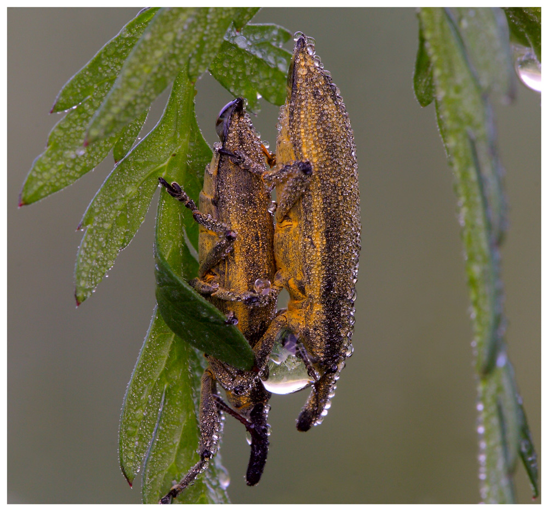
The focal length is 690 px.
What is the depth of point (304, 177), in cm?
2.8
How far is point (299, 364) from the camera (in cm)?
2.9
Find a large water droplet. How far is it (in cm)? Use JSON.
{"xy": [286, 367], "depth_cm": 2.8}
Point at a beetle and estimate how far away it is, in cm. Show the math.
Location: (233, 282)
Edge pixels: (238, 98), (249, 484)
Size in pixels = √((249 − 238)² + (484 − 98)²) = 386 px
Real size ≈ 1.6 cm
Distance = focal length × real size ÷ size in pixels = 690 × 1.6 ÷ 386 = 2.9 cm
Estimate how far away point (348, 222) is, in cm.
2.9
